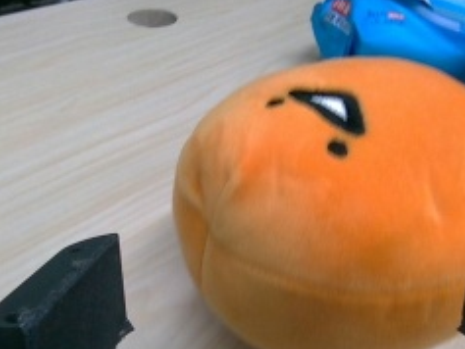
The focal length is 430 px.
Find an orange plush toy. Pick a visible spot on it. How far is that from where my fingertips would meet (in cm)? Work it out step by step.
Where the fingertips would meet: at (293, 255), depth ≈ 11.4 cm
Orange plush toy: at (350, 169), depth ≈ 11.8 cm
Forward = object depth - fingertip depth = 11.8 - 11.4 = 0.4 cm
Right of the fingertips ≈ 1.6 cm
Down from the fingertips ≈ -2.4 cm
Straight-line distance = sqrt(forward^2 + right^2 + down^2) = sqrt(0.4^2 + 1.6^2 + (-2.4)^2) = 2.9 cm
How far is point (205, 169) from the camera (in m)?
0.130
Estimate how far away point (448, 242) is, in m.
0.124
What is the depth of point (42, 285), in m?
0.074
